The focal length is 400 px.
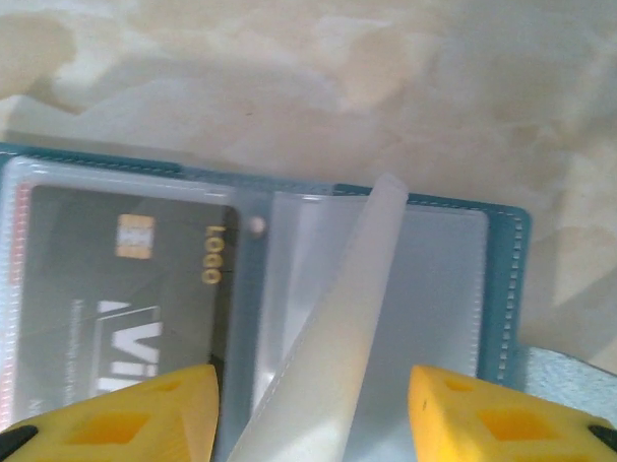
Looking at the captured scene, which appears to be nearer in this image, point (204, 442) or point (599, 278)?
point (204, 442)

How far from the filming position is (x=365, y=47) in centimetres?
11.9

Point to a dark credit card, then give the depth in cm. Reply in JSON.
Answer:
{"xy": [120, 292], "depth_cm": 10.4}

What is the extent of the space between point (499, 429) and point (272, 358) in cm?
5.9

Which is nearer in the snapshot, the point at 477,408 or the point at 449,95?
the point at 477,408

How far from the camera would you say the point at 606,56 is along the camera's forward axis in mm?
123

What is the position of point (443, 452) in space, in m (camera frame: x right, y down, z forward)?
(0.025, 0.041, 0.072)

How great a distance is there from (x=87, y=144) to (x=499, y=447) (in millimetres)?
123

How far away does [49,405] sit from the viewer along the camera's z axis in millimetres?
104

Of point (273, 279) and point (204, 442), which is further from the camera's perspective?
point (273, 279)

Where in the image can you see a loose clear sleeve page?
(337,353)

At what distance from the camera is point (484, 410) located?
69 millimetres

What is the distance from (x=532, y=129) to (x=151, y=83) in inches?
4.54

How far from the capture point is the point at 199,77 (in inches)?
4.60

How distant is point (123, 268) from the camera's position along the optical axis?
104mm

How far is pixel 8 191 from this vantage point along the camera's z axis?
105 mm

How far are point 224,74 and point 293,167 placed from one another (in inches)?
1.33

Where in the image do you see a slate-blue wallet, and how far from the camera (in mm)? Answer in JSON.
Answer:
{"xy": [504, 292], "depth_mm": 115}

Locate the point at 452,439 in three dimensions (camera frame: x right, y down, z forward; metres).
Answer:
(0.025, 0.036, 0.067)

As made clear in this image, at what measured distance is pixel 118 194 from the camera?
10.5 cm
